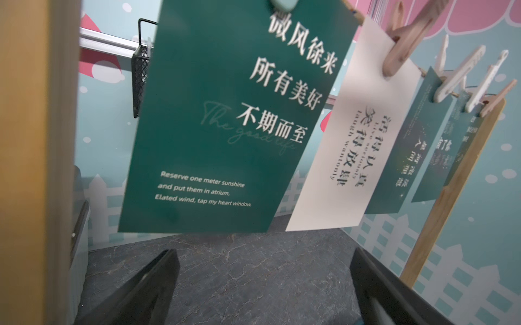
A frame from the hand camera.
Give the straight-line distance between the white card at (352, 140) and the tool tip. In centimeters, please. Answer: 12.2
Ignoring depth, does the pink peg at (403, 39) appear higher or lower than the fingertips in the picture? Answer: higher
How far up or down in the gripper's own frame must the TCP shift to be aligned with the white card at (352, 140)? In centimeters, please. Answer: 2.7 up
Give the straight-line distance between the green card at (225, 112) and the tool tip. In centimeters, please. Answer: 7.7
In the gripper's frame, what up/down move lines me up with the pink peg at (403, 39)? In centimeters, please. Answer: 10.0 up
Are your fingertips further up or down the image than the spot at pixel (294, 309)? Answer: up
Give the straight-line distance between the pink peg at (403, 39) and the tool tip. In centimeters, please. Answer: 16.7
